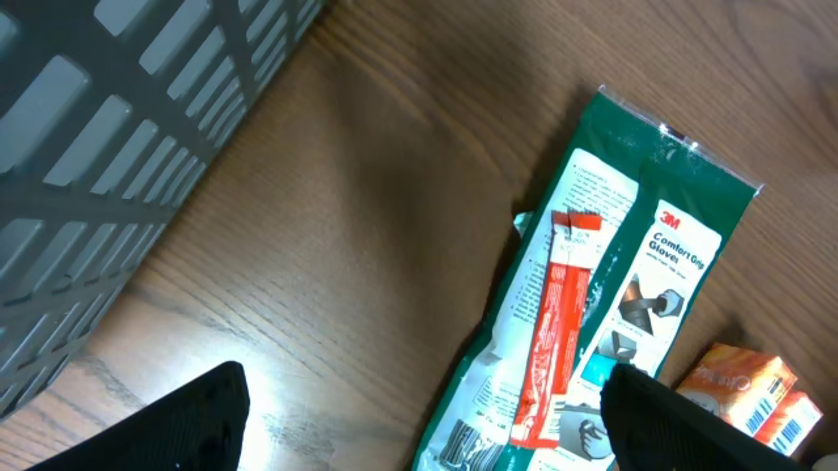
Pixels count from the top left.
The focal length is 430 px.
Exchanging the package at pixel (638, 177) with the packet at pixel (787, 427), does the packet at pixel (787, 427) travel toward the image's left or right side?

Left.

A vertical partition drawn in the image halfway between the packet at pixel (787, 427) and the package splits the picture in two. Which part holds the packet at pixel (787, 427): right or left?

Right.

